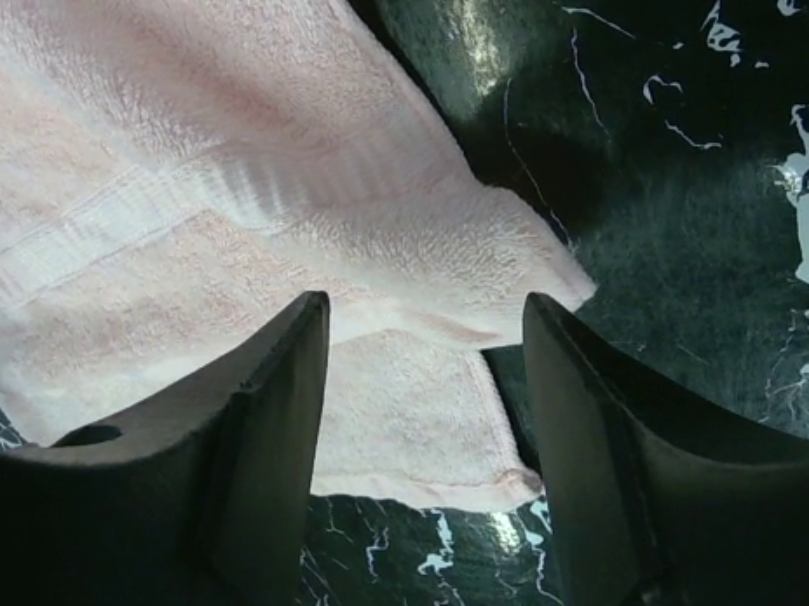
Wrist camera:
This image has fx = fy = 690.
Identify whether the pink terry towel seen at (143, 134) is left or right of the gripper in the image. left
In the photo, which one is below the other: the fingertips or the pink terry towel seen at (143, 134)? the fingertips
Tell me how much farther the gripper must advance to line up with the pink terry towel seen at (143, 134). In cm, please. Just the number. 5.5
